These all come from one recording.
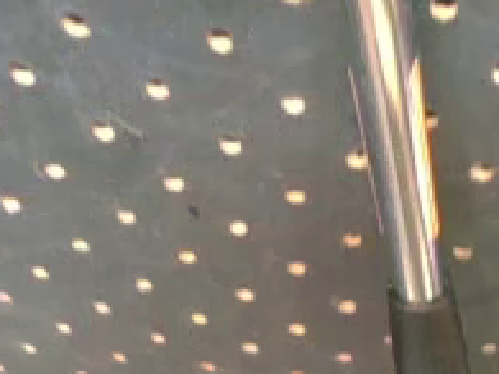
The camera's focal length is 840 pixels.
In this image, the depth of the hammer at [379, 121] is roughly 151 mm.
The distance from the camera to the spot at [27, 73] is 177 mm.
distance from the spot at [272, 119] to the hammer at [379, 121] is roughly 26 mm
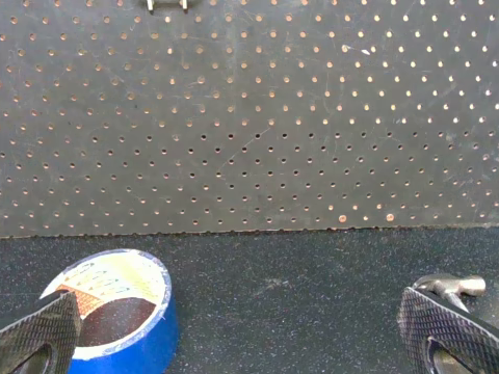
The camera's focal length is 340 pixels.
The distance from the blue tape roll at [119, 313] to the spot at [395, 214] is 288 mm.
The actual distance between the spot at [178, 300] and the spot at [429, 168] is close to 275 mm.
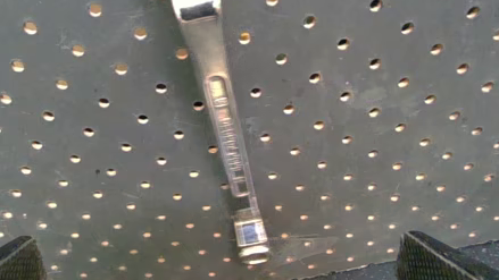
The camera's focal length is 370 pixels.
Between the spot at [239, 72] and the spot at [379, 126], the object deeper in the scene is the spot at [379, 126].
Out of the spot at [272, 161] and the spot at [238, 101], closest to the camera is the spot at [238, 101].
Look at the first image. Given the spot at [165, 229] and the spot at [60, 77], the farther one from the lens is the spot at [165, 229].
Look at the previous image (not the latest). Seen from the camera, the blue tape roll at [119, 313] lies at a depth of 273 mm.
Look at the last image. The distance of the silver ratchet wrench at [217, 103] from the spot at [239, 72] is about 16 mm.
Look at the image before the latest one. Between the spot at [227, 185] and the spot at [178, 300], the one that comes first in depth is the spot at [178, 300].
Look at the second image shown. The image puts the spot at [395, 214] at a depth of 366 mm.
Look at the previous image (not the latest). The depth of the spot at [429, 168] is 349 mm.
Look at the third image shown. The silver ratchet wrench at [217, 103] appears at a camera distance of 156 mm.
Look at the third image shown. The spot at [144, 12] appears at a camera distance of 132 mm.
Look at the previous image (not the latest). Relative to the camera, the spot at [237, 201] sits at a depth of 350 mm.
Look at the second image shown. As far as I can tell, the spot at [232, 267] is 320 mm from the camera.
